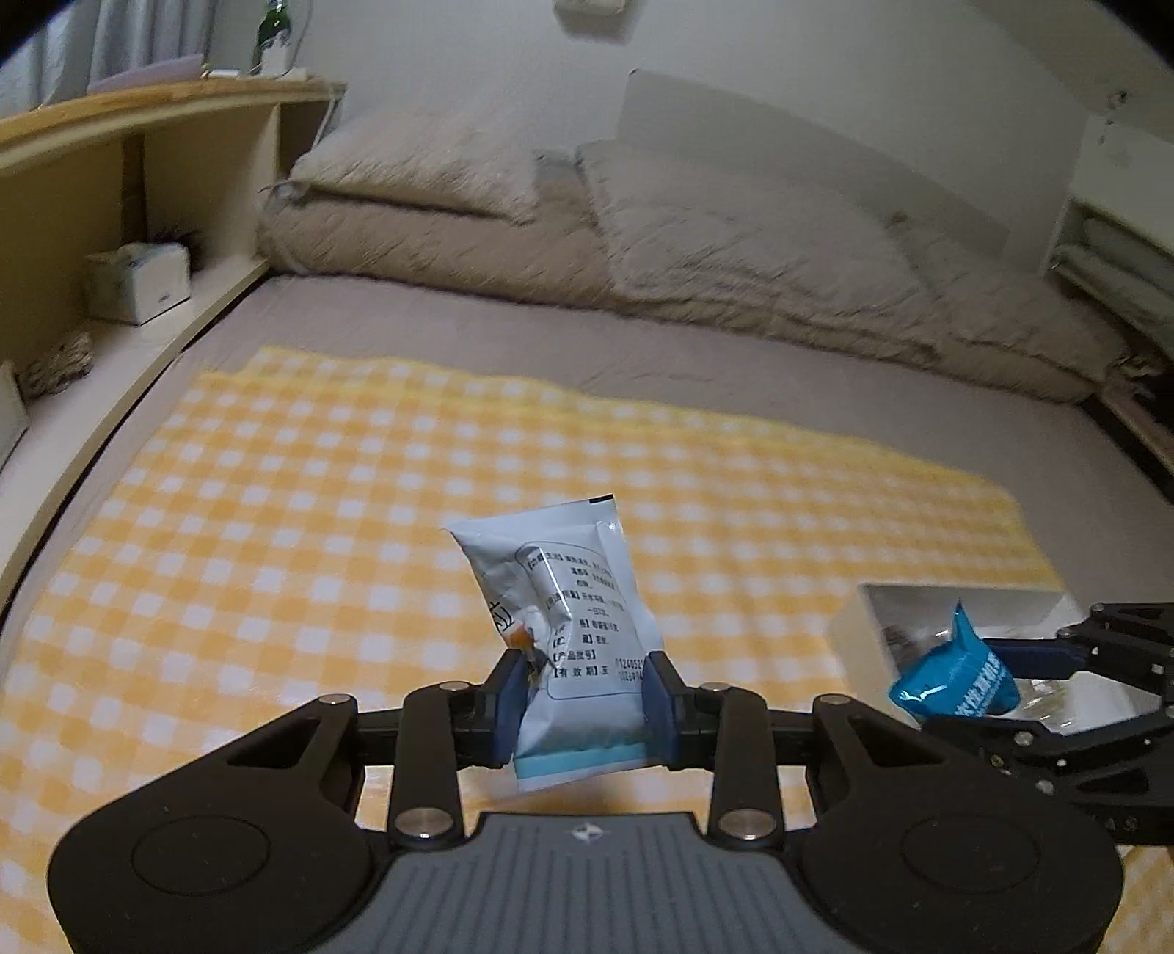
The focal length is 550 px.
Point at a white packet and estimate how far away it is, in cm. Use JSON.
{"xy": [552, 571], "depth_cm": 15.4}
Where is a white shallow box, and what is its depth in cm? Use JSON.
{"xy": [1033, 614], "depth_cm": 42.1}
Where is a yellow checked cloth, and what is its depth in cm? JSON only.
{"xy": [266, 561], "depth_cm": 31.9}
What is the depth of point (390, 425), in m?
0.45
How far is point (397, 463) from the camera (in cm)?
42.3
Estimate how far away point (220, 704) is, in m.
0.24
